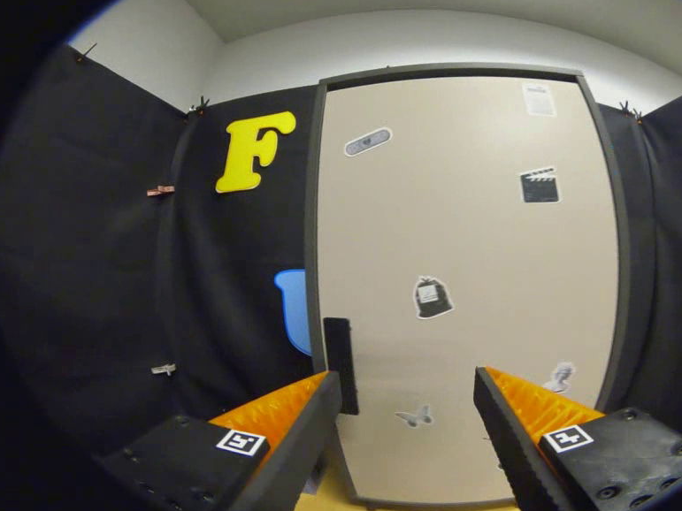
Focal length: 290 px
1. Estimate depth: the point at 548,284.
23.7 cm
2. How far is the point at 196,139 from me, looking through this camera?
93.9 cm
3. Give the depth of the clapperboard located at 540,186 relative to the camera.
24.3 cm
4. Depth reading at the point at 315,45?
92.9 cm
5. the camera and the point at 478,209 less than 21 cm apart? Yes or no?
no
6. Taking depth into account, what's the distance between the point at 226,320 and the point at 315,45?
124.8 cm
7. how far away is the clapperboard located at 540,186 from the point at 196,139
113.0 cm
